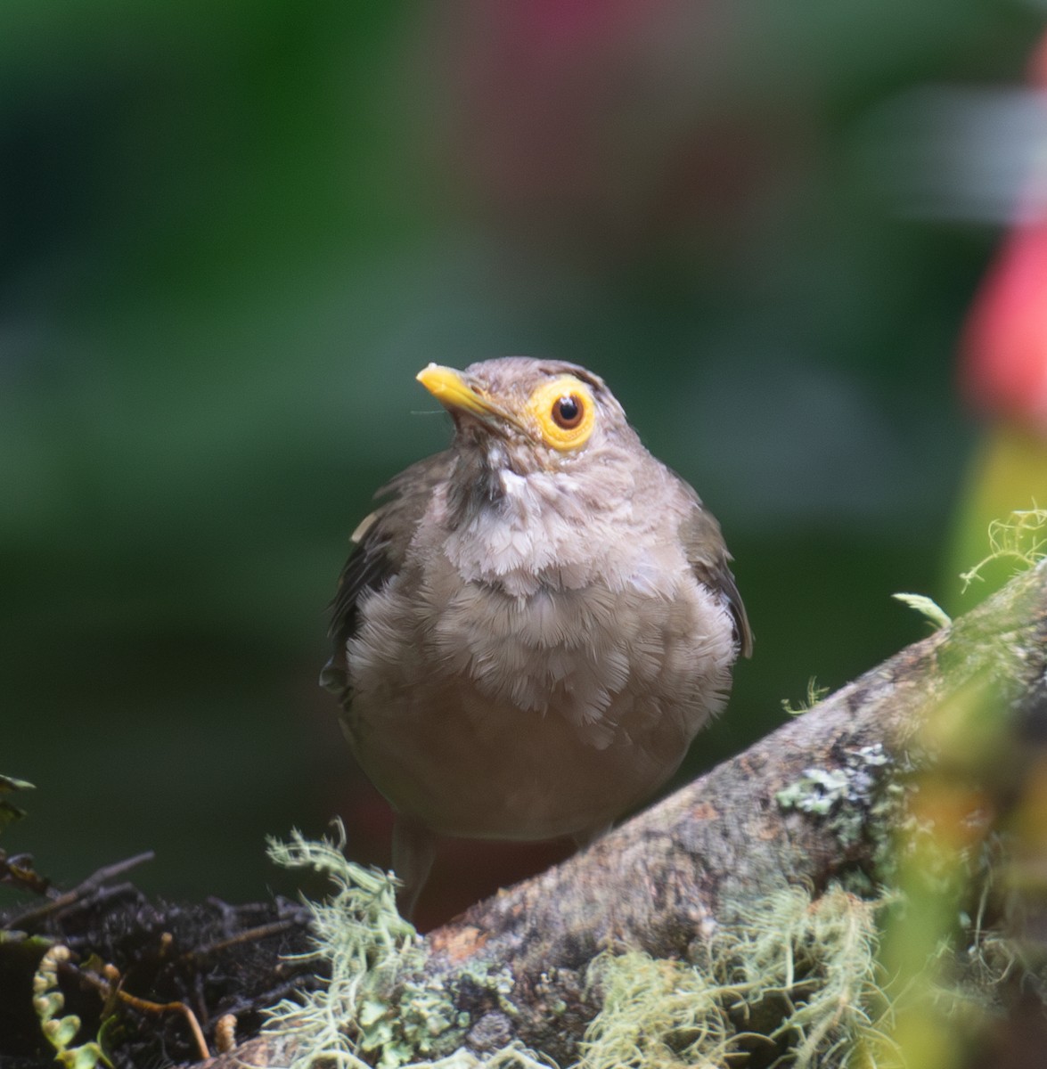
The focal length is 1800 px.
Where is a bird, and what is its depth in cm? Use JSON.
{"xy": [530, 618], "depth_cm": 32.3}
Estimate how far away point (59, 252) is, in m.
0.352
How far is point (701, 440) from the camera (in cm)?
36.8
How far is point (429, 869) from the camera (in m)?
0.380
